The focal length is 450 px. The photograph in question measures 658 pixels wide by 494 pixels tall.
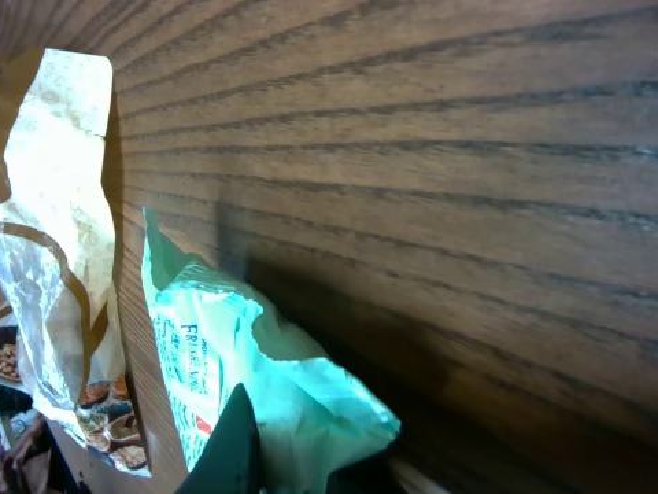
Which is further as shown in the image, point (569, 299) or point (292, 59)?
point (292, 59)

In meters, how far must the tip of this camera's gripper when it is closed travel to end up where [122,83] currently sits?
0.123

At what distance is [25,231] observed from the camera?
184 millimetres

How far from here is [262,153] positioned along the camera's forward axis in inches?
3.99

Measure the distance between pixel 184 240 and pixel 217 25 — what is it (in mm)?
67

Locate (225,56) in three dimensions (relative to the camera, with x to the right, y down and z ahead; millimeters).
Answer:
(-24, -45, 103)

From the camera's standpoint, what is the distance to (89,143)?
16.0 centimetres

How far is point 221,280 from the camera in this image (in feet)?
0.303

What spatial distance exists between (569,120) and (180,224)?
0.378ft

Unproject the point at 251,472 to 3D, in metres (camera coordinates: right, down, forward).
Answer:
(-0.011, 0.031, 0.061)

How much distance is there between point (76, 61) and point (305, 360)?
15.5 centimetres

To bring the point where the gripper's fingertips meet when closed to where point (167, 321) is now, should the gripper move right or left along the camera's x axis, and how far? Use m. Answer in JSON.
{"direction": "left", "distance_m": 0.031}

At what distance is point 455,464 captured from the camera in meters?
0.082

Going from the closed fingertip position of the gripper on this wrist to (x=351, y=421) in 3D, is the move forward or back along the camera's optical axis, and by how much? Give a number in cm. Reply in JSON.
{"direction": "back", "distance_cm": 2.7}

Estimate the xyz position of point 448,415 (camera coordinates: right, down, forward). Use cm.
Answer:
(2.1, 3.0, 8.0)

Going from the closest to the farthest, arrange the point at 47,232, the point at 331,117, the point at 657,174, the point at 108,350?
1. the point at 657,174
2. the point at 331,117
3. the point at 47,232
4. the point at 108,350

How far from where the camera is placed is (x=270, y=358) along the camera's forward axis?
0.237 ft

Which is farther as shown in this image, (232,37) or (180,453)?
(180,453)

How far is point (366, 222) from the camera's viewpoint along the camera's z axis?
0.274 ft

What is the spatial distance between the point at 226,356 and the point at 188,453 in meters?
0.046

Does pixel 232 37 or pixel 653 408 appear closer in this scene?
pixel 653 408

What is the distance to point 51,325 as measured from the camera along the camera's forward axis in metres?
0.199

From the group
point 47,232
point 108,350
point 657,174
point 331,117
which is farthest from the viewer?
point 108,350

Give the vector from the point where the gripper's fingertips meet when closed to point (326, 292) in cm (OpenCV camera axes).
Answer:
(0.4, -2.4, 0.2)

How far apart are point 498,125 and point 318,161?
37 mm

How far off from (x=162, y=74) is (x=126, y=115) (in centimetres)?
3.5

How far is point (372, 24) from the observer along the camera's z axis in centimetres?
7.3
